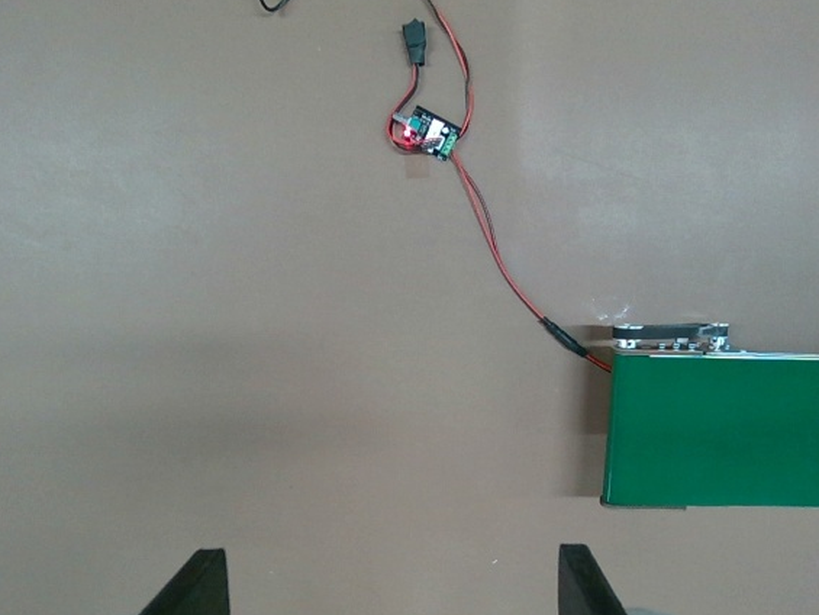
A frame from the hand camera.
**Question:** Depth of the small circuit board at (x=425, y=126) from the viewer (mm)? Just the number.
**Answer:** 539

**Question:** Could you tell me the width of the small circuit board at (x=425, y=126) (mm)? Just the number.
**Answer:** 34

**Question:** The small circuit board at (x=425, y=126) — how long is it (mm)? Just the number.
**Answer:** 54

